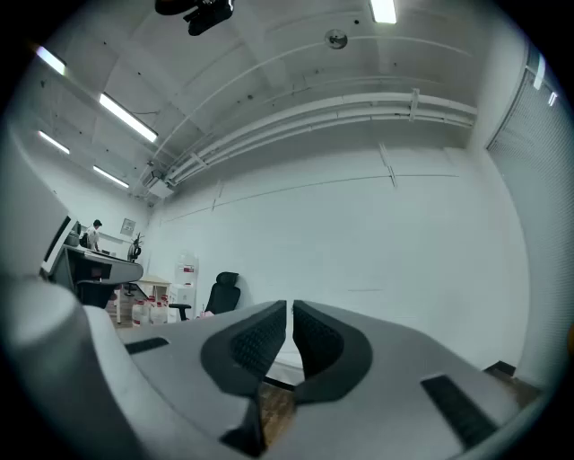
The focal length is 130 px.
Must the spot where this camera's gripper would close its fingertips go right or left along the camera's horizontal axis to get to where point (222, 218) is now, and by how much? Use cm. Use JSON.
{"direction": "left", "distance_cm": 99.0}

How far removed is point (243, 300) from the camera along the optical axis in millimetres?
1375

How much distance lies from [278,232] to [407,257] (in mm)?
1269

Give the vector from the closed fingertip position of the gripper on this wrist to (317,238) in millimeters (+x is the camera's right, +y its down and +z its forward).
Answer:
(293, 2, 1177)

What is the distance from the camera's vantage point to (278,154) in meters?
1.952

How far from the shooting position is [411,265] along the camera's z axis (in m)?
0.884

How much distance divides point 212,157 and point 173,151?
6.781ft

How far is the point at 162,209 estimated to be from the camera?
3.535 meters

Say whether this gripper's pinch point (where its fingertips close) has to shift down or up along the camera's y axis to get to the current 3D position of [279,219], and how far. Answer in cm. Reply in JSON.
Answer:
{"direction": "up", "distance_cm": 20.2}

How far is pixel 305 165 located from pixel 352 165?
23.54 inches

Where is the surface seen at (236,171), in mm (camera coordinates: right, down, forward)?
(-947, -1126, 2255)

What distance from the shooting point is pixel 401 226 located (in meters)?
1.008

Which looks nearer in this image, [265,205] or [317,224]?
[317,224]

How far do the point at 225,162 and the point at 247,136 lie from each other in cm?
130.4

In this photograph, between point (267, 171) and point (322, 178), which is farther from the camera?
point (267, 171)

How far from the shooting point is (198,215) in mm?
2292

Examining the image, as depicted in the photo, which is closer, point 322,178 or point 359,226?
point 359,226

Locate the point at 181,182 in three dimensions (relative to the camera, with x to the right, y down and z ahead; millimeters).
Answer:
(-3183, -1493, 3289)

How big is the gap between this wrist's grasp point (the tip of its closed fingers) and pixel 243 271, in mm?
1528

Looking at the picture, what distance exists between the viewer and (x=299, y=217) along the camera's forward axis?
1.437 metres

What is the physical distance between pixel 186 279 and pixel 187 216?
56.88 inches

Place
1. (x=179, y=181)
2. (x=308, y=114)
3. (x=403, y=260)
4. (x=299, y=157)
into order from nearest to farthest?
(x=403, y=260) < (x=308, y=114) < (x=299, y=157) < (x=179, y=181)

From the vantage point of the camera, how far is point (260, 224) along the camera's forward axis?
1.614 metres

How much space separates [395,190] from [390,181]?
119 millimetres

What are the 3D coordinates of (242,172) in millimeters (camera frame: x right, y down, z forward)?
(-789, -1051, 2158)

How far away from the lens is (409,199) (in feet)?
3.400

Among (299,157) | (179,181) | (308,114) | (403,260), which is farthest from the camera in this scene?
(179,181)
